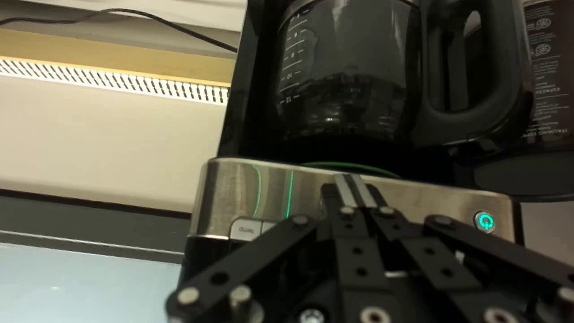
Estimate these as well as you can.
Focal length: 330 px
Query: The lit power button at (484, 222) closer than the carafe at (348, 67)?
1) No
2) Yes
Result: 2) Yes
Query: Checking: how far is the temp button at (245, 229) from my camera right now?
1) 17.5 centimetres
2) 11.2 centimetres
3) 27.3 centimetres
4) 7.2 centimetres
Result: 1) 17.5 centimetres
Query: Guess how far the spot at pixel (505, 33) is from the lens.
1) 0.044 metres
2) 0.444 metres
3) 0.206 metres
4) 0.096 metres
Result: 3) 0.206 metres
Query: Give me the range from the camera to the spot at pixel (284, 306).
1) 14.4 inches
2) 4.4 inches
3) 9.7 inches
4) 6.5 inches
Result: 2) 4.4 inches
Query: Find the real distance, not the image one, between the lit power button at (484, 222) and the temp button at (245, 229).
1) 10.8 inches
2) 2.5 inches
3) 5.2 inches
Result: 3) 5.2 inches
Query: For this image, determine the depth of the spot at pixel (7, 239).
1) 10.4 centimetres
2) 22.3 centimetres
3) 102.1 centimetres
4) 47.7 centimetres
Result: 4) 47.7 centimetres
